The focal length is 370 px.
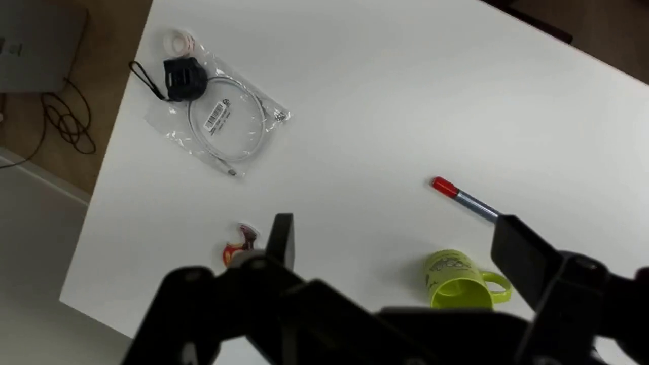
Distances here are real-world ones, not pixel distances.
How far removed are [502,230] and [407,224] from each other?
45.3 centimetres

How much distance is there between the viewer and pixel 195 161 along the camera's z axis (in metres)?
0.623

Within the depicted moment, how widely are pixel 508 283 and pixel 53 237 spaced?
1460 mm

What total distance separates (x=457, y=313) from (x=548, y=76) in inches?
21.29

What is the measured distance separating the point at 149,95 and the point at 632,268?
2.647ft

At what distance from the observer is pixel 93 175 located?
1.610 m

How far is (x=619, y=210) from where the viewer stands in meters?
0.553

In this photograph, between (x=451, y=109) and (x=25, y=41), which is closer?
(x=451, y=109)

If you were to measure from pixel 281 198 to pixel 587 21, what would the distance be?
117.7cm

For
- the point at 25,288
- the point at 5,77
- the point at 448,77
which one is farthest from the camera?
the point at 5,77

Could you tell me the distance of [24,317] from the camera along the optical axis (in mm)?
1008

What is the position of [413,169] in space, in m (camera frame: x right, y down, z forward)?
(0.136, -0.024, 0.577)

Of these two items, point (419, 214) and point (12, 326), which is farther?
point (12, 326)

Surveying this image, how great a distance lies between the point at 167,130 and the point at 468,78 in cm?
47.7

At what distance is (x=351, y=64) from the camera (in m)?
0.553

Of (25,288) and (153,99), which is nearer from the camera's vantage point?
(153,99)

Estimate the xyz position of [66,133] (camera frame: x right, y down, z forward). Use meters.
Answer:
(-1.096, -0.217, 1.573)

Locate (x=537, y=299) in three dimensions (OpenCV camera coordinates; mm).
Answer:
(73, 40, 129)

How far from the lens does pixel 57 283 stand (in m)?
1.162

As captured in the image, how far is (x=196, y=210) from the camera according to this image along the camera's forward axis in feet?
2.113

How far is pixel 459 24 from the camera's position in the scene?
20.52 inches

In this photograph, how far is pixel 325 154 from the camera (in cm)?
59.1

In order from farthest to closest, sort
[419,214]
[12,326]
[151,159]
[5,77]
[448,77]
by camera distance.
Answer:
[5,77] > [12,326] > [151,159] > [419,214] > [448,77]
